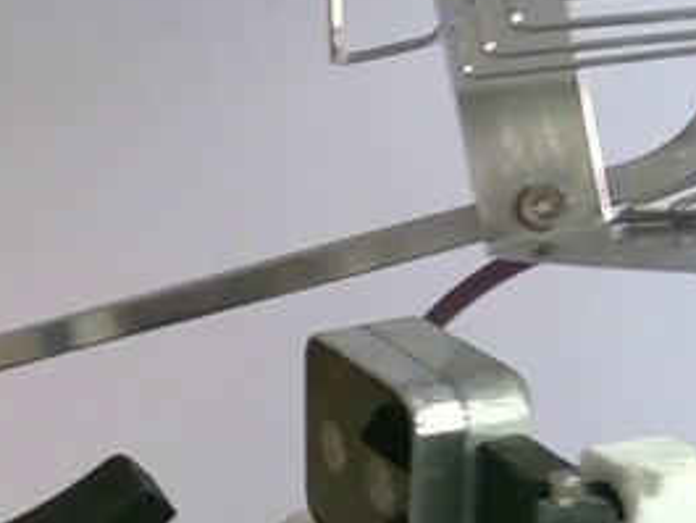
- Quick one: depth of the spot at pixel (652,429)? Give it in inches. Round it.
- Approximately 29 inches.
- the spot at pixel (460,403) or the spot at pixel (69,9) nearer to camera
- The spot at pixel (460,403).
- Depth of the spot at pixel (229,337) from the viewer? Give it in inches. Round it.
- Approximately 29 inches.
- How far into the scene is the spot at pixel (319,40), counting from the camera? Give it in inches. Round it.
- Approximately 29 inches.
- how far away is the spot at pixel (172,106) from the camera in this shot
Give it in inches. Round it.
- Approximately 29 inches.
- Find out if the spot at pixel (232,22) is farther than 70 inches from the camera
- No.
